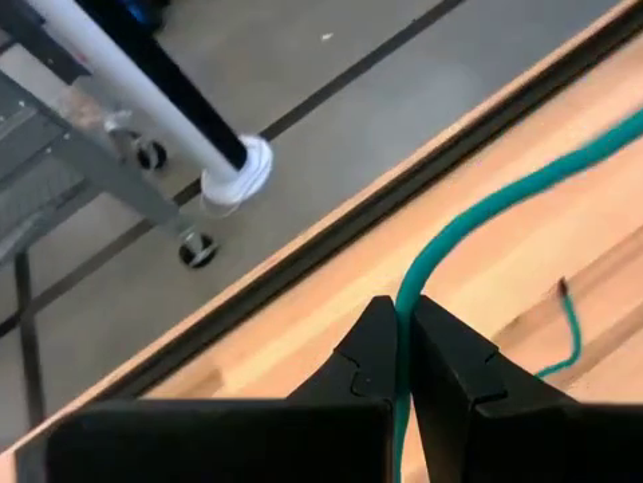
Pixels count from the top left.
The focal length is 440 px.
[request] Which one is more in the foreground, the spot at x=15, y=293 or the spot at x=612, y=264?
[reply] The spot at x=612, y=264
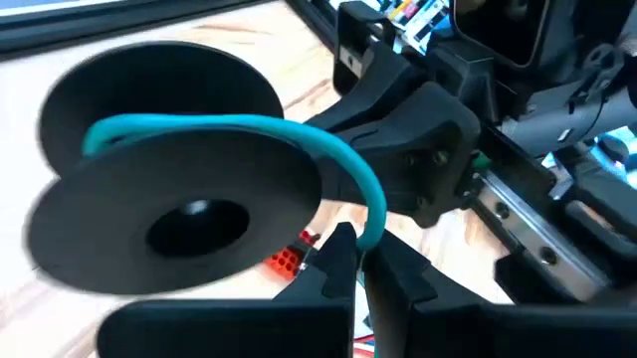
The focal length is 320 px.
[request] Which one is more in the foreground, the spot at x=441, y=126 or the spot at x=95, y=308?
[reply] The spot at x=441, y=126
